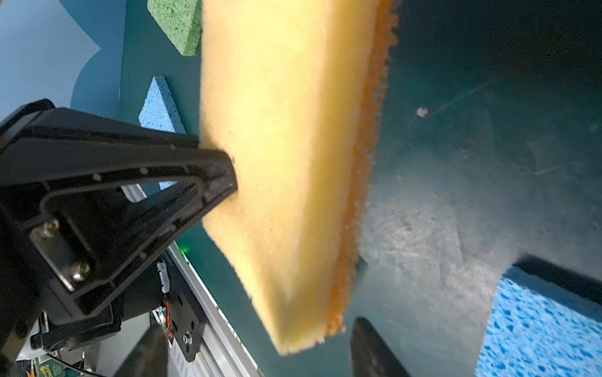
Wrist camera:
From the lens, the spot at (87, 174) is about 10.7 centimetres away.
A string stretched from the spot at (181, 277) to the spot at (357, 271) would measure 26.9 centimetres.
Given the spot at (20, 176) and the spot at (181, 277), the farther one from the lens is the spot at (181, 277).
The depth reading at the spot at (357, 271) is 25.5 centimetres.
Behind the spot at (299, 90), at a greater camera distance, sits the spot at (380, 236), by 15.3 centimetres.
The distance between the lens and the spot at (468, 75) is 18.8 centimetres.
